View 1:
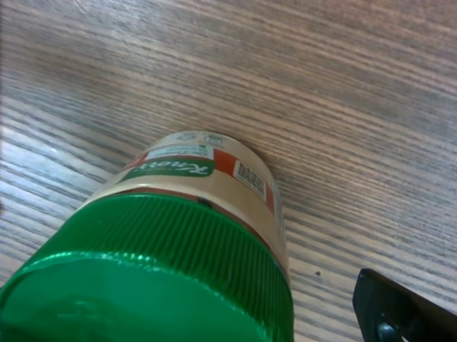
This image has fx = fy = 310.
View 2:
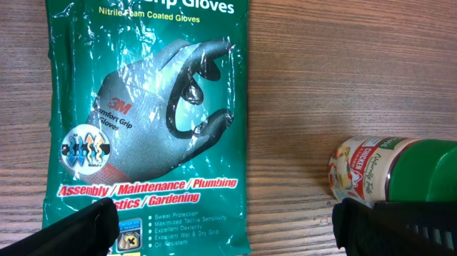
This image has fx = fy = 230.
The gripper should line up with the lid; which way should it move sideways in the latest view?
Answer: right
